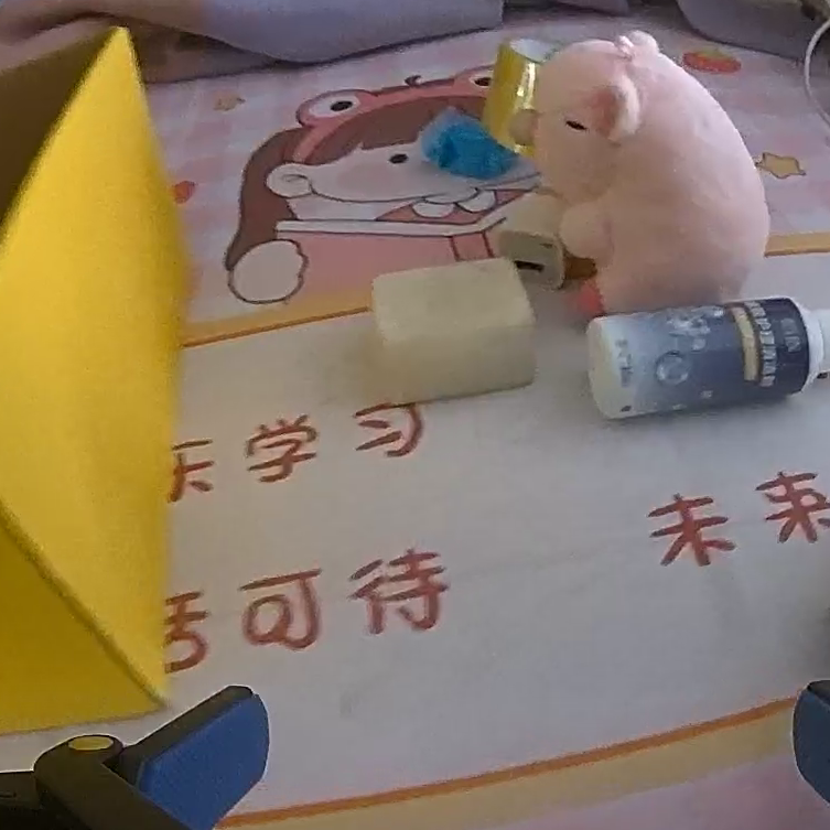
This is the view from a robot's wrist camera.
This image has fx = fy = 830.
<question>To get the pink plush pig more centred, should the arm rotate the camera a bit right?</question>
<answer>yes</answer>
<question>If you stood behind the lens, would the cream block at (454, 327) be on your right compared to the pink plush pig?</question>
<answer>no</answer>
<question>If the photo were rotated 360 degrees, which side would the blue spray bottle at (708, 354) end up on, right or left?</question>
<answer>right</answer>
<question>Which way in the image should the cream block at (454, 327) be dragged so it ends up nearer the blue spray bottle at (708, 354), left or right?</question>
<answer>right</answer>
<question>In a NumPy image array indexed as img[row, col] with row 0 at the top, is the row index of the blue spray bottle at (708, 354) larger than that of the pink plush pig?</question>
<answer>yes</answer>
